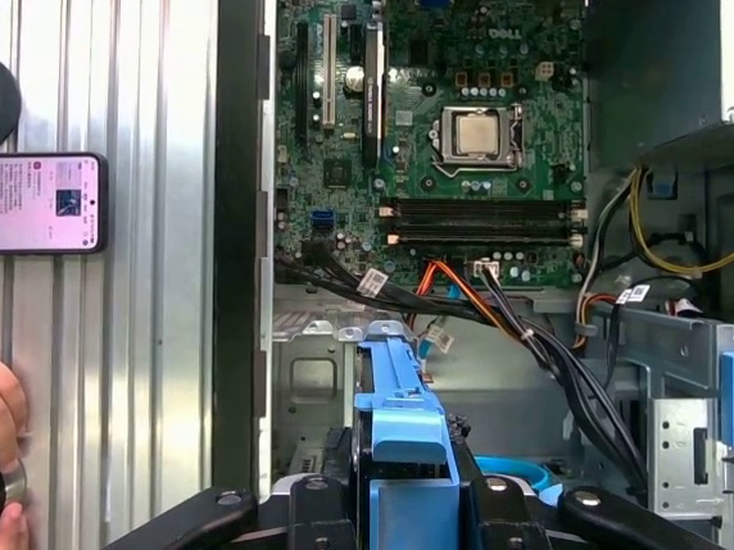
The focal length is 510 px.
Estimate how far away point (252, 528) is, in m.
0.101
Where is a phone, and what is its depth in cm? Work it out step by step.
Pixel: (23, 203)
Opposite edges: (32, 154), (32, 253)
Span in pixels = 253 - 154 = 99 px
True span ~ 7.7 cm
Depth = focal length * true span / span in pixels = 510 * 7.7 / 99 = 39.7 cm
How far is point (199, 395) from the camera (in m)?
0.403
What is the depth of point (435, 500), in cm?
11.5
